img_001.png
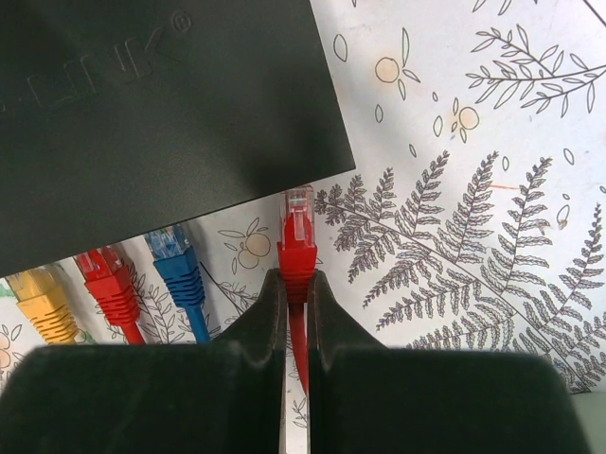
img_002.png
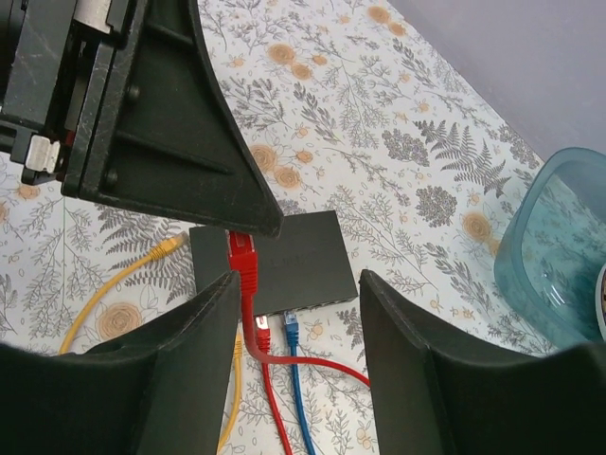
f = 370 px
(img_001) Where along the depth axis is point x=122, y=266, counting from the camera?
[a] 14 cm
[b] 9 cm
[a] 14 cm
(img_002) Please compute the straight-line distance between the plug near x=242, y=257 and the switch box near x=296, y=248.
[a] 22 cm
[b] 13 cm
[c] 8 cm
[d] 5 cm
[a] 22 cm
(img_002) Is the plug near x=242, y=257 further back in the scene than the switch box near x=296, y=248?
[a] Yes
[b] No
[b] No
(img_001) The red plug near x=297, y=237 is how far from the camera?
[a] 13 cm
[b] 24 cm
[a] 13 cm
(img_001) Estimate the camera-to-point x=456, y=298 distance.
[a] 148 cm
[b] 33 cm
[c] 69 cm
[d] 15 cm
[d] 15 cm
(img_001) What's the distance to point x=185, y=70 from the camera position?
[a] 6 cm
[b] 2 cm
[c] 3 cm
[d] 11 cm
[d] 11 cm
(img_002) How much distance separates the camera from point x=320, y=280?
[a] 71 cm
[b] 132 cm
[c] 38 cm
[c] 38 cm
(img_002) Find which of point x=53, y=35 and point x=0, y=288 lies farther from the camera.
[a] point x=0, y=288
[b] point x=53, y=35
[a] point x=0, y=288
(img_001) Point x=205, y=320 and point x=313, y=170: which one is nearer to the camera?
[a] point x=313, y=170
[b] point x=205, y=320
[a] point x=313, y=170
